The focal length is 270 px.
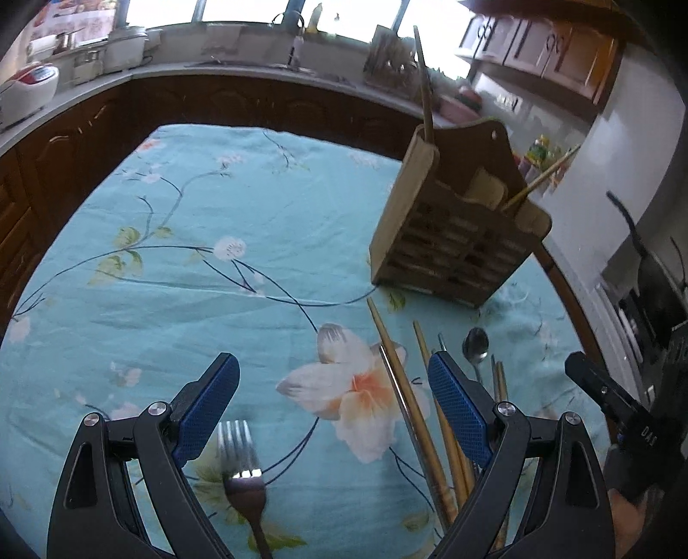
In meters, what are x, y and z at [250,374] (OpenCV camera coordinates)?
(-0.054, 0.062, 0.167)

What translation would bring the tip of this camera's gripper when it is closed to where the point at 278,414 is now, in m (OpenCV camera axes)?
(-0.034, 0.051, 0.024)

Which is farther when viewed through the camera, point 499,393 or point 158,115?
point 158,115

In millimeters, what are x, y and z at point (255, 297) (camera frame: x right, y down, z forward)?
(-61, 12, 208)

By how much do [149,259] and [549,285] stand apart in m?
0.620

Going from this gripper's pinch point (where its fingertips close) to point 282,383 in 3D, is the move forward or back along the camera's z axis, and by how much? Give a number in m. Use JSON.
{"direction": "forward", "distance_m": 0.039}

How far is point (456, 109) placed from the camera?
46.52 inches

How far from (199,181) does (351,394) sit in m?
0.296

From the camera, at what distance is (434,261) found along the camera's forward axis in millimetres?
232

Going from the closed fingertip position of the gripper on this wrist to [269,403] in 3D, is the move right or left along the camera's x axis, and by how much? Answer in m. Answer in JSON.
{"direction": "left", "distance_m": 0.040}

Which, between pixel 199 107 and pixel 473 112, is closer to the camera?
pixel 199 107

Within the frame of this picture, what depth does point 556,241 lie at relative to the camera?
430mm

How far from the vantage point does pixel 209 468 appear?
0.117 metres

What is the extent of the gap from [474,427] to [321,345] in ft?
0.460

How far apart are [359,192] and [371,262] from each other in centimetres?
14.4

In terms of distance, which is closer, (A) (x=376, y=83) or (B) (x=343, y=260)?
(B) (x=343, y=260)

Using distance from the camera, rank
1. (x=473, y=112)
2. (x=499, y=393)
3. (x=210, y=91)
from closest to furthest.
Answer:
(x=499, y=393), (x=210, y=91), (x=473, y=112)

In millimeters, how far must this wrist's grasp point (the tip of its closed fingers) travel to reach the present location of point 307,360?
62

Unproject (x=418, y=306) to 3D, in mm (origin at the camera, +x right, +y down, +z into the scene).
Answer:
(86, 24, 252)

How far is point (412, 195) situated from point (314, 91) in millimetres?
1046

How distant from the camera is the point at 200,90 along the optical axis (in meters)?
0.834

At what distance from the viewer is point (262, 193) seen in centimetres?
30.2

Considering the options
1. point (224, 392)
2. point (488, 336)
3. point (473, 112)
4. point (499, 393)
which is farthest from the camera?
point (473, 112)

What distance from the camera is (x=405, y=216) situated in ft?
0.654

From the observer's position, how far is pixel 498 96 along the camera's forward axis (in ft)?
3.651

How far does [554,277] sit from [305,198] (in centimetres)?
53.2

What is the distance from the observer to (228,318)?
0.619 feet
